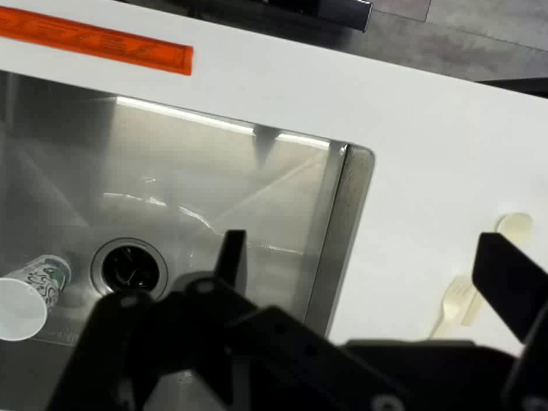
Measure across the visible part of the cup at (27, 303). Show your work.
Real size ≈ 8.1 cm
Opposite edges: (12, 272), (40, 329)
Size in pixels = sqrt((40 - 12)^2 + (329 - 272)^2) = 64 px
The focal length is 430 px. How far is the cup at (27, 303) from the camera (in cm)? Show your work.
Distance from the camera = focal length * real size / size in pixels = 430 * 8.1 / 64 = 54.4 cm
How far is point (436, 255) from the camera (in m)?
0.468
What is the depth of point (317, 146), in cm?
59.6
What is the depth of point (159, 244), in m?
0.627
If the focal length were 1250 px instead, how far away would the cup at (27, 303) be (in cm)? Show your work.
Distance from the camera = focal length * real size / size in pixels = 1250 * 8.1 / 64 = 158.2 cm
